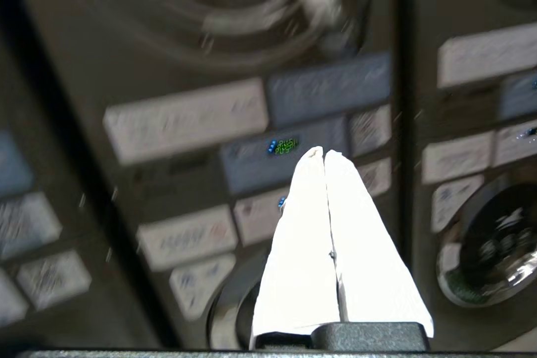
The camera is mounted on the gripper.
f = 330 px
Q: Trimming the image from the top edge downward, which of the blue label @ 316,92 or the drying-instruction label @ 195,235 stays visible longer?
(A) the blue label (B) the drying-instruction label
A: (B) the drying-instruction label
Q: If the blue label @ 316,92 rolls and bumps the drying-instruction label @ 195,235, does the drying-instruction label @ 195,235 get pushed right or left as the camera sees it?
(A) right (B) left
A: (B) left
Q: From the camera's view, would pushing the blue label @ 316,92 on its left side make it slide toward the drying-instruction label @ 195,235?
(A) yes (B) no
A: (B) no
